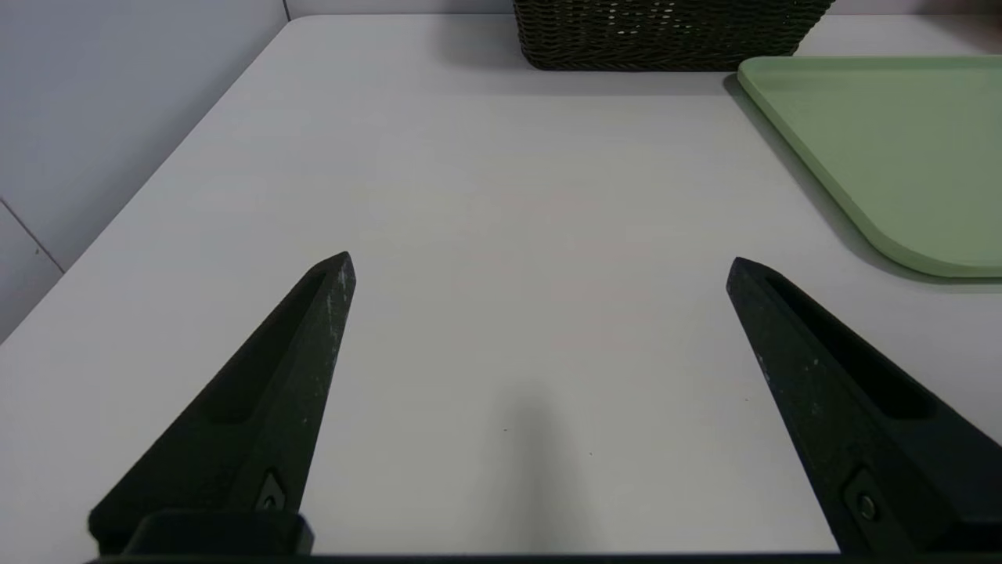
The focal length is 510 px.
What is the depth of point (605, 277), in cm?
25.4
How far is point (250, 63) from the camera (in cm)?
47.8
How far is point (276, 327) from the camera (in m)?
0.09
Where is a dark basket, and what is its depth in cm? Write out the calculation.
Location: (579, 34)
Endpoints: (519, 35), (805, 35)
Size in the image = 805 - 519 = 286 px
Physical size ≈ 23.8 cm
Depth = focal length × physical size / size in the image = 510 × 23.8 / 286 = 42.4 cm
